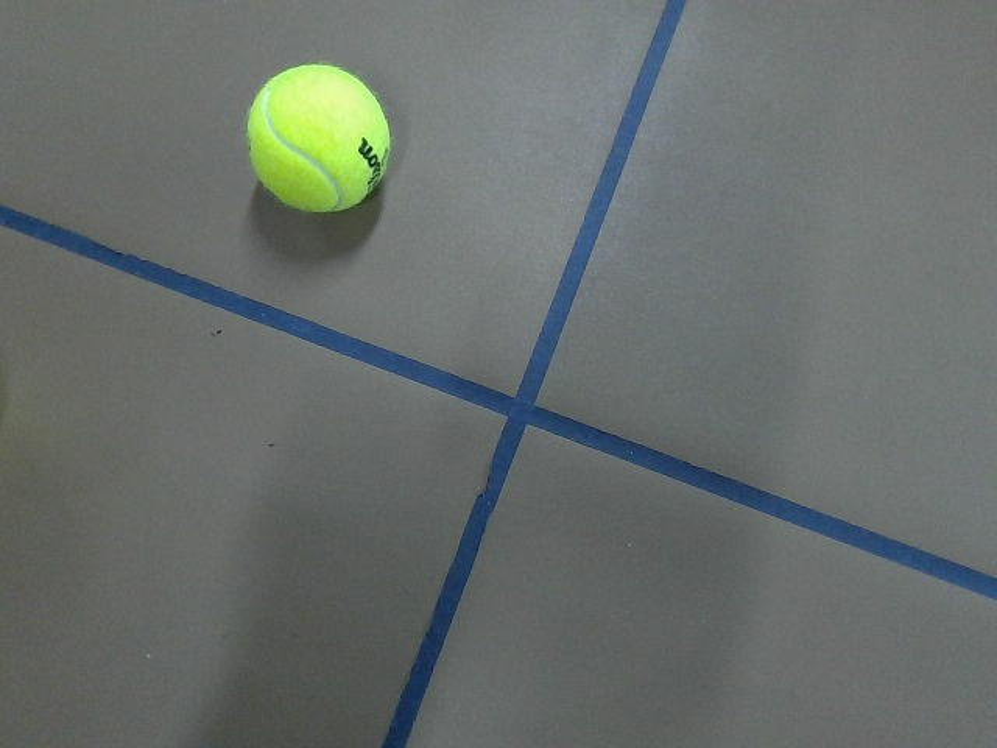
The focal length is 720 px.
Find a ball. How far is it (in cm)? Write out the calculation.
Location: (317, 128)
Edges: (319, 64), (319, 211)
Span in pixels = 211 - 64 = 147 px
True span ≈ 6.6 cm
Distance = focal length * true span / span in pixels = 720 * 6.6 / 147 = 32.3 cm
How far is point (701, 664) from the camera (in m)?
0.341
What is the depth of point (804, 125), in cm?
38.9
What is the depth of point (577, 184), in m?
0.381
